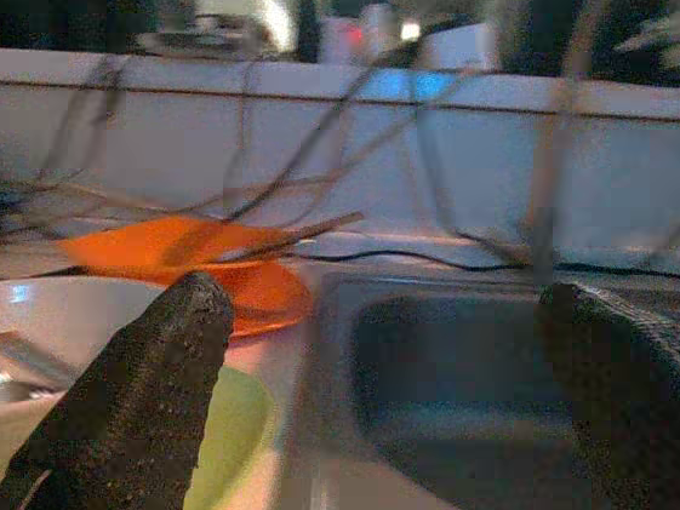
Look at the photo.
The point at (x=306, y=132) is it farther from camera than the point at (x=641, y=342)?
yes

Tell me if the point at (x=249, y=103) is beyond 400 mm from the camera.
yes

Looking at this photo, what's the depth of the point at (x=290, y=34), in mm?
616

What's the spatial distance between the point at (x=301, y=483) and the point at (x=27, y=255), in mm?
488

Is the point at (x=301, y=483) located more distant from the camera compared to the point at (x=550, y=108)?
no

Depth of the point at (x=27, y=255) from the viewer, in mm?
562

